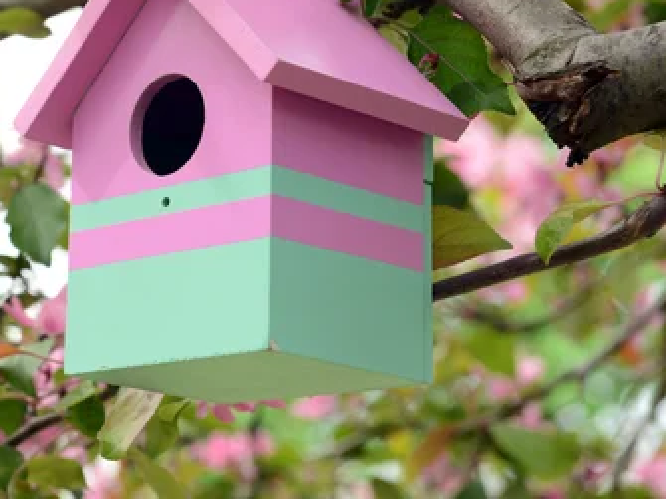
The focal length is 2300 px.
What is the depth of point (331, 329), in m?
0.93
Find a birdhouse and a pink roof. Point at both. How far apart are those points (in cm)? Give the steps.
Birdhouse: pixel (245, 167), depth: about 94.2 cm
Pink roof: pixel (247, 22), depth: about 94.7 cm
Offset across the image: about 6.0 cm
Depth offset = 94.7 - 94.2 = 0.5 cm
Distance = sqrt(offset across the image^2 + depth offset^2) = sqrt(6.0^2 + 0.5^2) = 6.0 cm
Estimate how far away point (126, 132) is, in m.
1.01
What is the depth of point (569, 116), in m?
0.90
